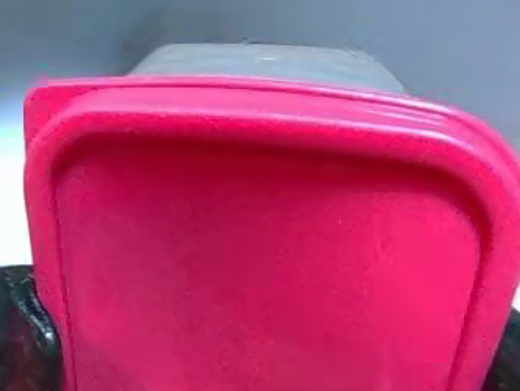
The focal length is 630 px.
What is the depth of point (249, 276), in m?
0.076
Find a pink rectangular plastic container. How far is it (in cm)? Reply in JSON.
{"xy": [278, 263], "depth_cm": 7.4}
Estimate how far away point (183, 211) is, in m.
0.075
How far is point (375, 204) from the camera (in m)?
0.068
